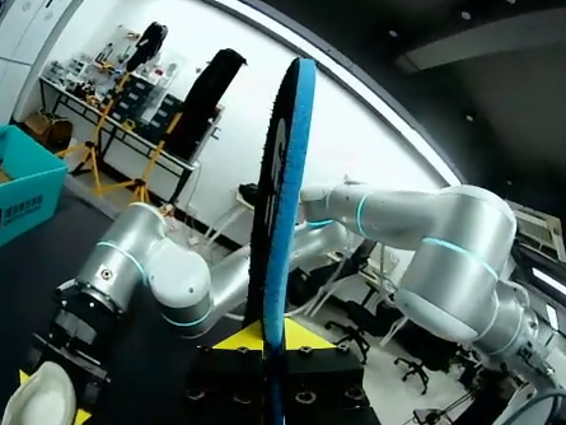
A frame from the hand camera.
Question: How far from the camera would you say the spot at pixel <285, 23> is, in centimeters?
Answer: 241.2

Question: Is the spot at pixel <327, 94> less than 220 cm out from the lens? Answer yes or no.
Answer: No

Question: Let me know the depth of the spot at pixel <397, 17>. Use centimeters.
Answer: 218.3

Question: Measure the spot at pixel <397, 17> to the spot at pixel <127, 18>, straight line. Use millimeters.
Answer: 3285

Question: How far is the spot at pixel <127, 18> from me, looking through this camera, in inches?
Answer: 93.1

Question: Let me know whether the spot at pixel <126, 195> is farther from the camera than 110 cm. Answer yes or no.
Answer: Yes

